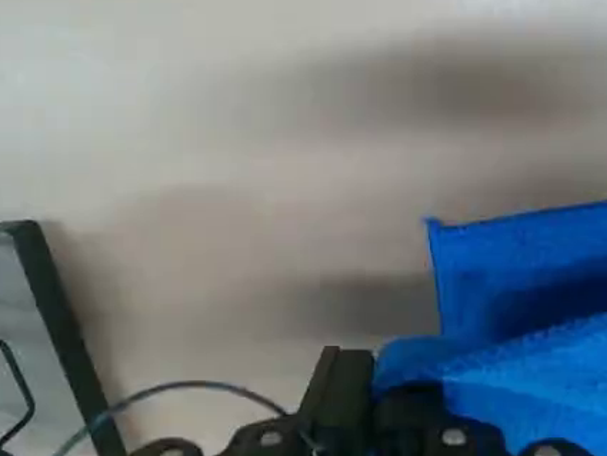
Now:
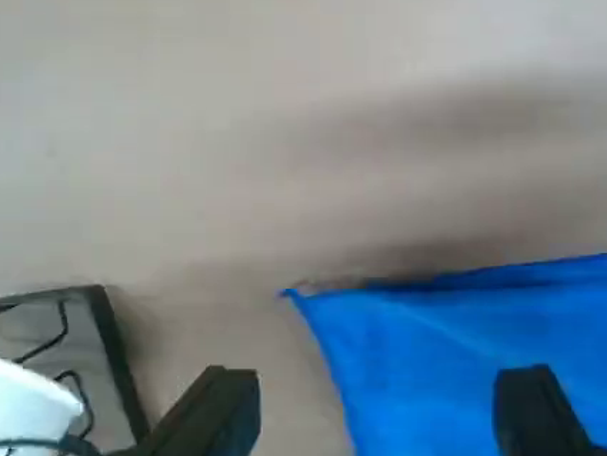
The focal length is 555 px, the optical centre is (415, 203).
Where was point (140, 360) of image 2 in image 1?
[94, 323]
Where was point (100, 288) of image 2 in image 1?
[33, 223]
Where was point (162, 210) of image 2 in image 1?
[109, 108]
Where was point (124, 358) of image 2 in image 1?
[72, 320]
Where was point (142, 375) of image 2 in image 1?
[97, 343]
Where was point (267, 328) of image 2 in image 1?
[266, 282]
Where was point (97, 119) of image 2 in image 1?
out of view
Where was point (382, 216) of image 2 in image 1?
[440, 112]
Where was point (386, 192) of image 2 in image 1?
[448, 73]
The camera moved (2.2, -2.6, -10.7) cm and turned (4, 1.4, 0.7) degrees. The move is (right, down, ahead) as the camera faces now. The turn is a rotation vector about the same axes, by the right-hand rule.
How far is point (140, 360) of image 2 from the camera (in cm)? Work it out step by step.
In image 1: (94, 323)
Lens distortion: small
Corrected for the turn = (94, 323) rotated by (-4, -1.4, -0.7) degrees = (71, 371)
Disparity in x = 71 - 140 = -69 px
Pixels from centre = 71 - 415 = -344 px
Depth = (focal length * move right - pixels from centre * move ahead) / disparity = (555 * 2.2 - (-344) * (-10.7)) / (-69) = (1221 - 3680.8) / (-69) = -2459.8 / (-69) = 35.6 cm
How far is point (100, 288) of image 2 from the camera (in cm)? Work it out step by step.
In image 1: (33, 223)
Lens distortion: small
Corrected for the turn = (33, 223) rotated by (-4, -1.4, -0.7) degrees = (11, 268)
Disparity in x = 11 - 100 = -89 px
Pixels from centre = 11 - 415 = -404 px
Depth = (focal length * move right - pixels from centre * move ahead) / disparity = (555 * 2.2 - (-404) * (-10.7)) / (-89) = (1221 - 4322.8) / (-89) = -3101.8 / (-89) = 34.9 cm
